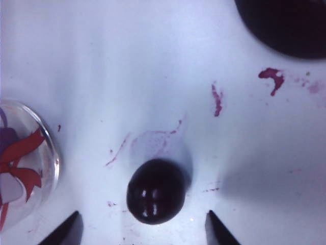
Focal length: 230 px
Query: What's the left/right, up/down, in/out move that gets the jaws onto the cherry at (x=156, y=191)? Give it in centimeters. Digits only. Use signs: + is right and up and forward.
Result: 0.5, 0.1, 1.0
